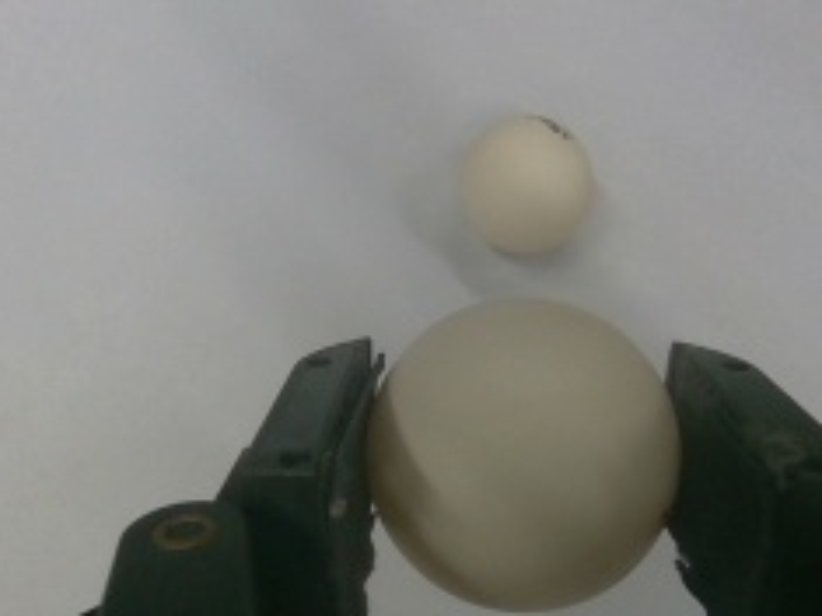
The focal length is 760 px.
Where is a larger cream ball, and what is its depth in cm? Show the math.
Location: (519, 453)
Opposite edges: (522, 299), (522, 610)
Size in the image = 610 - 299 = 311 px
Actual size ≈ 3.7 cm
Distance = focal length * actual size / size in the image = 760 * 3.7 / 311 = 9.0 cm
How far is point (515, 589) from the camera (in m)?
0.088
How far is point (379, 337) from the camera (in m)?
0.233
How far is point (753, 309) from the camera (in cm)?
25.0
